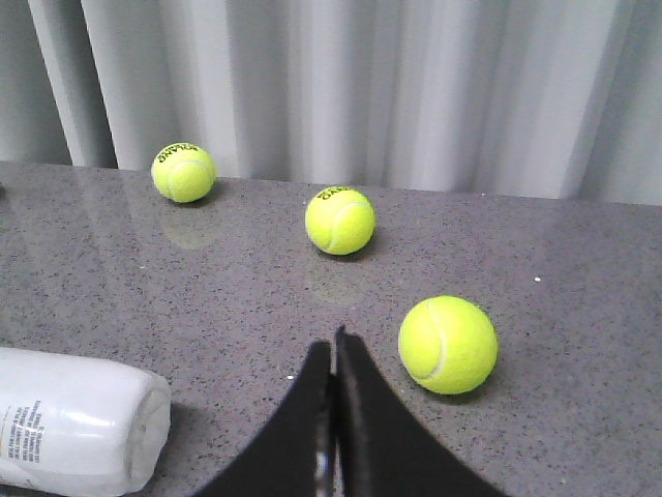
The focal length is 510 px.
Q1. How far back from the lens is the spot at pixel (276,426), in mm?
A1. 79mm

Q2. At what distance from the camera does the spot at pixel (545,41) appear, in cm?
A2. 55.4cm

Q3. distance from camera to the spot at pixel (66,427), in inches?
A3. 10.3in

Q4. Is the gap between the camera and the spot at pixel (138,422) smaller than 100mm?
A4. no

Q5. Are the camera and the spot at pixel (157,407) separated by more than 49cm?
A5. no

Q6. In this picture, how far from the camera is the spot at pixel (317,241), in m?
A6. 0.484m

